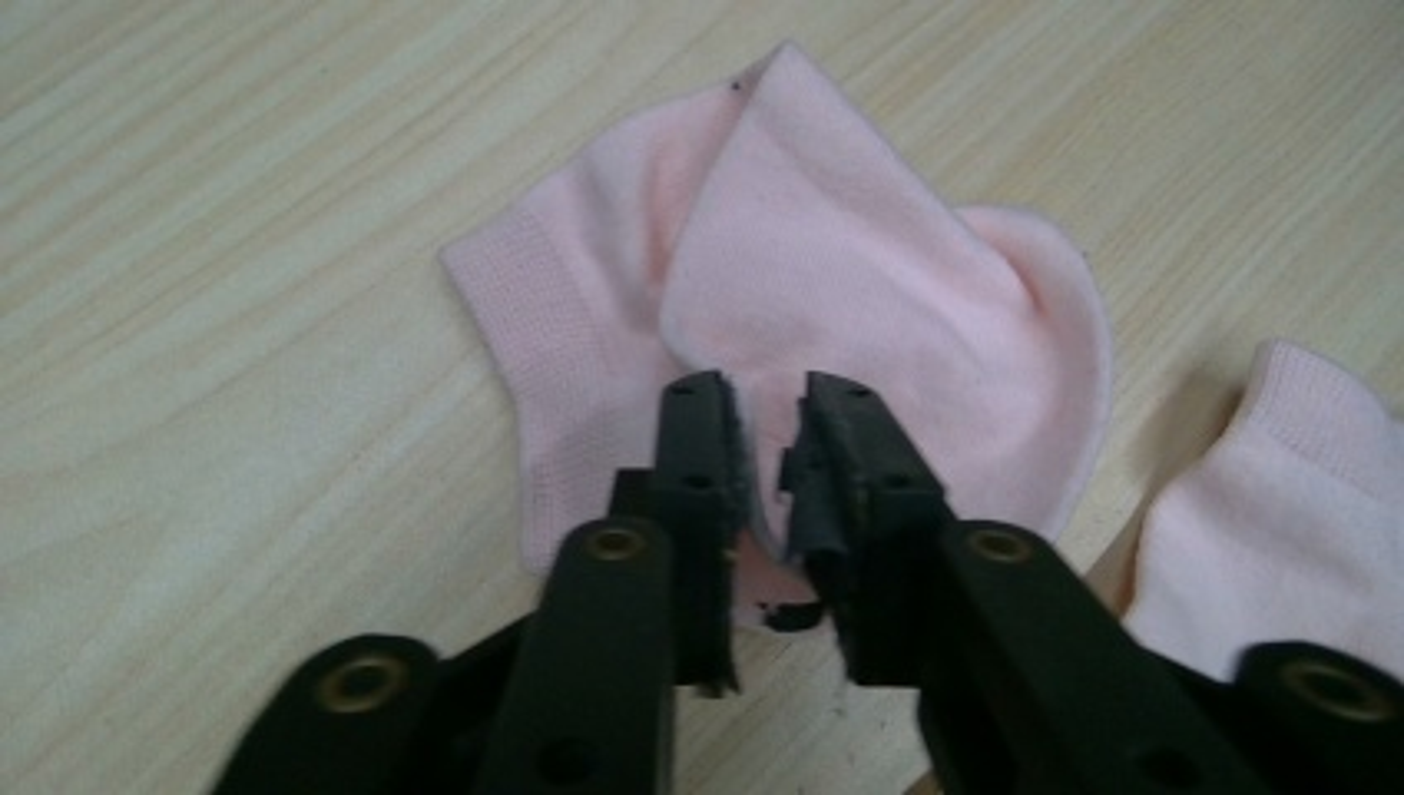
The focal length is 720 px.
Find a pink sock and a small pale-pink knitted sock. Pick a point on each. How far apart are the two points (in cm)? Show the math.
Pink sock: pixel (740, 223), depth ≈ 11.3 cm
Small pale-pink knitted sock: pixel (1269, 564), depth ≈ 12.7 cm
Offset across the image ≈ 11.1 cm
Depth offset = 12.7 − 11.3 = 1.4 cm
Total distance = √(offset across the image² + depth offset²) = √(11.1² + 1.4²) = 11.2 cm
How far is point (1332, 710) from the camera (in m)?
0.055
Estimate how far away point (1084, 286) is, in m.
0.117
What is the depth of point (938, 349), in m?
0.108
